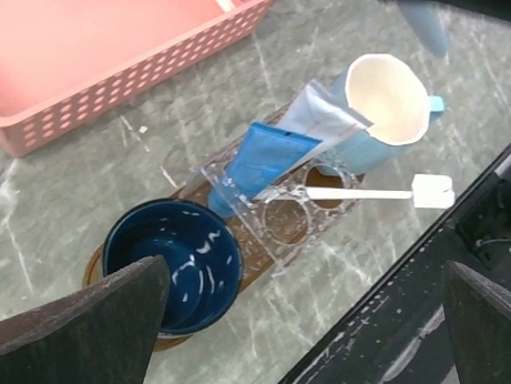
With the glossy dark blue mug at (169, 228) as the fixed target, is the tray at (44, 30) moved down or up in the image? Down
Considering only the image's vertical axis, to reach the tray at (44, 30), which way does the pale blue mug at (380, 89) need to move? Up
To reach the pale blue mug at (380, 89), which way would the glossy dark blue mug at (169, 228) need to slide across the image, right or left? Right
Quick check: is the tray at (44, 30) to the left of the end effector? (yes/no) Yes
